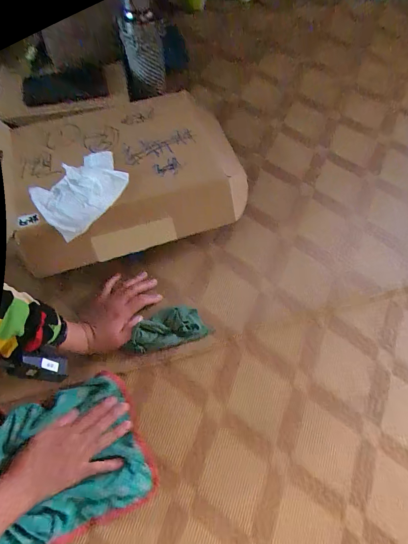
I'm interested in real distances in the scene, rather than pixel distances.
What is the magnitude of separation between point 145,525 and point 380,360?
443mm

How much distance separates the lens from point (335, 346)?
0.524 m

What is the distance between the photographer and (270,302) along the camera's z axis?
55.7 cm

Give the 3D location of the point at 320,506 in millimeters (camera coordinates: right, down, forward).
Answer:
(169, 340, 445)

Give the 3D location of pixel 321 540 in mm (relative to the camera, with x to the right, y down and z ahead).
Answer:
(166, 377, 432)

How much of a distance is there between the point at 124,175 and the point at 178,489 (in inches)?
19.24

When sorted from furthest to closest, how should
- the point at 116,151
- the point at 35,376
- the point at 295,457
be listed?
the point at 116,151 → the point at 295,457 → the point at 35,376

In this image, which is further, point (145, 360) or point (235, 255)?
point (235, 255)

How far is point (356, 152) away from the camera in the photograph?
0.709 metres

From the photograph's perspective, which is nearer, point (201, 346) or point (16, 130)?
point (201, 346)

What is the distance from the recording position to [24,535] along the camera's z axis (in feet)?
1.357

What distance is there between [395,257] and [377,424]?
29.9cm

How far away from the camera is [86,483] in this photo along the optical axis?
43.9 centimetres

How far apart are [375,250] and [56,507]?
674mm

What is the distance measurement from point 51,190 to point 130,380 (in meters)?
0.340

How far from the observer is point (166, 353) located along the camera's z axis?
513mm

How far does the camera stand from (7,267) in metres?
0.510

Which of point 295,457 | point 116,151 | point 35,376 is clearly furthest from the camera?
point 116,151

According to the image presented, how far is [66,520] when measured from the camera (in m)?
0.426

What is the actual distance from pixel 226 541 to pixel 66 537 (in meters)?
0.221

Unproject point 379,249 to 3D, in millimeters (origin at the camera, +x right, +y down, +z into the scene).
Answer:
(341, -45, 595)

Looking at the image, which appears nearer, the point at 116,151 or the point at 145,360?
the point at 145,360

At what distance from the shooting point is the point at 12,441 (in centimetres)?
44.5
